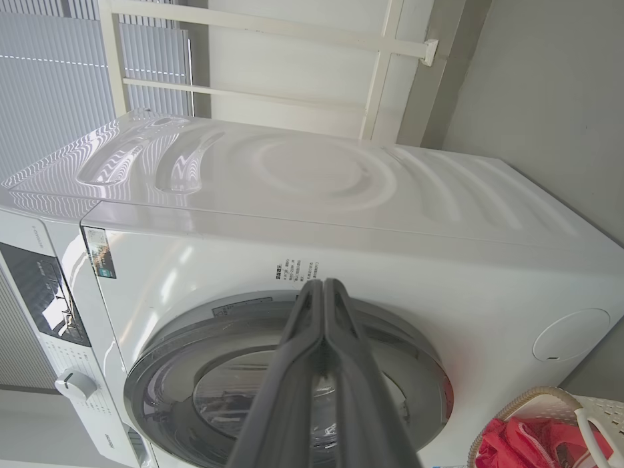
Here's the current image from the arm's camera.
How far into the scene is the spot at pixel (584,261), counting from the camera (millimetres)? I'd say 408 mm.
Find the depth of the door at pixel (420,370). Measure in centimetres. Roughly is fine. Maybe 40 cm.
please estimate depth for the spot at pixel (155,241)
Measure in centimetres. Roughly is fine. It's roughly 35 cm from the lens.
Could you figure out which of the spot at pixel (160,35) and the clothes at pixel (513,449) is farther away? the spot at pixel (160,35)
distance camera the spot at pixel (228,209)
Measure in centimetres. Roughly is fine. About 41 cm.
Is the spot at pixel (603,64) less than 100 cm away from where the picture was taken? Yep.
